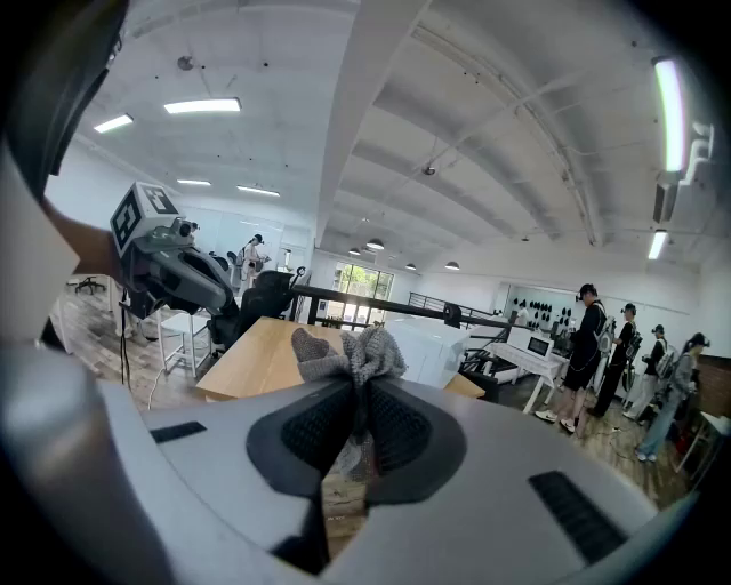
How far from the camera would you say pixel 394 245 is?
6.58m

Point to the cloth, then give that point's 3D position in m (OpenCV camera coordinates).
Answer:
(348,353), at (-0.010, 0.039, 0.101)

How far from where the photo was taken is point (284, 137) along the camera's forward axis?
2699 millimetres

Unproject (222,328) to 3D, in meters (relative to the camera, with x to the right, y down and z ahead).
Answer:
(-1.228, 0.329, 1.212)

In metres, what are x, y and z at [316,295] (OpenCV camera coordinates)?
(-0.376, 0.041, 1.308)

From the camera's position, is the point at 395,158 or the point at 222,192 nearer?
the point at 395,158

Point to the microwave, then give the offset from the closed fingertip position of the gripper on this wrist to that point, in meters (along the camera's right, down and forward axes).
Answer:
(431, 349), offset (0.252, 0.168, 0.498)

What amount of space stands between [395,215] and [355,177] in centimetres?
195.1

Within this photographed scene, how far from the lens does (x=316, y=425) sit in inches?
2.70

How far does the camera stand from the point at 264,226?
518.7 cm

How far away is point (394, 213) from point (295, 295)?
5137 mm

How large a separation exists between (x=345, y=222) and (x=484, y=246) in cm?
538.5

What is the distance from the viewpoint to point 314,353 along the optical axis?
11.2 cm

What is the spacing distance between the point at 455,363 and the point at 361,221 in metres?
6.15

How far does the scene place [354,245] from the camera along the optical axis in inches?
255.62

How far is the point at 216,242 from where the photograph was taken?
4519mm

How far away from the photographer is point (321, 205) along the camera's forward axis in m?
2.67

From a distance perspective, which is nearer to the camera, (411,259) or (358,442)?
(358,442)

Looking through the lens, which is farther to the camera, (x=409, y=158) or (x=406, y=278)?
(x=406, y=278)
